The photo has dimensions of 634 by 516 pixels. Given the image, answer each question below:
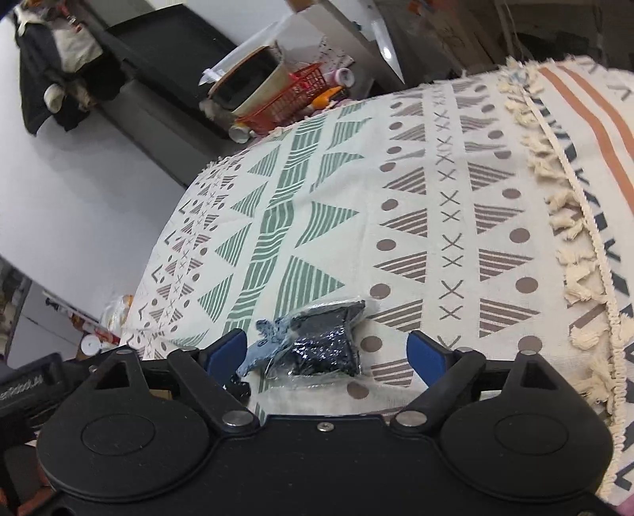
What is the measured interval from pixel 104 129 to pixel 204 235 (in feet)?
4.475

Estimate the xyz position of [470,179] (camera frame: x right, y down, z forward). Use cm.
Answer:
(13.9, -7.9, 25.1)

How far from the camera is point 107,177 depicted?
47.24 inches

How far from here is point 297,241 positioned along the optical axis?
0.332 meters

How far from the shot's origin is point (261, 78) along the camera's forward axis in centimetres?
48.1

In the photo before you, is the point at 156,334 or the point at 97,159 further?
the point at 97,159

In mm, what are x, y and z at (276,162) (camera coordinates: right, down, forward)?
(-81, -167, 473)

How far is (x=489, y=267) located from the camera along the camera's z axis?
0.677 ft

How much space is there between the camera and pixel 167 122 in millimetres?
650

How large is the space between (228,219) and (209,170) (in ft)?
0.951

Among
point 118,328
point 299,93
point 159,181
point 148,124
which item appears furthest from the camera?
point 159,181

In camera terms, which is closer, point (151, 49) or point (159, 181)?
point (151, 49)

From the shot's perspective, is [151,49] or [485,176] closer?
[485,176]

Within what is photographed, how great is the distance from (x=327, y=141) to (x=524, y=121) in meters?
0.279

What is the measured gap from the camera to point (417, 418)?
0.184 ft

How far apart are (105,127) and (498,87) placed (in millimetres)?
1742

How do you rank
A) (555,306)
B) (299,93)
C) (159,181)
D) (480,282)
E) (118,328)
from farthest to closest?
1. (159,181)
2. (118,328)
3. (299,93)
4. (480,282)
5. (555,306)

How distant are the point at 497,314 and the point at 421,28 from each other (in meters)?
0.699

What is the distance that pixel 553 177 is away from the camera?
200 mm

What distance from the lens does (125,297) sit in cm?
115.5

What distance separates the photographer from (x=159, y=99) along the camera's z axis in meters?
0.627

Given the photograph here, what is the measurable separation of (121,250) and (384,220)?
4.891 ft

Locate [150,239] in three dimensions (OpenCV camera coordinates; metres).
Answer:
(-0.957, -0.121, 1.423)
